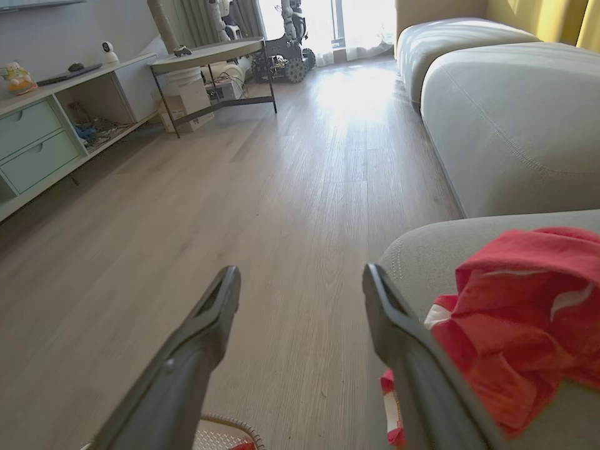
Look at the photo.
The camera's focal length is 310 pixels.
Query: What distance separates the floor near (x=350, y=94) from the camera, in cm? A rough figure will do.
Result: 215 cm.
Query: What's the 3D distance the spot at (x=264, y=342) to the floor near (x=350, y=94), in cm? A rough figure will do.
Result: 190 cm.
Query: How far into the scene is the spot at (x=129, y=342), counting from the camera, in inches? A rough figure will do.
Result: 31 in.
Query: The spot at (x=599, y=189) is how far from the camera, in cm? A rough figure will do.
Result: 47 cm.
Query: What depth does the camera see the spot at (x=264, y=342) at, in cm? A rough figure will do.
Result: 73 cm.
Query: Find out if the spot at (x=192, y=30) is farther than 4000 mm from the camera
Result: No.
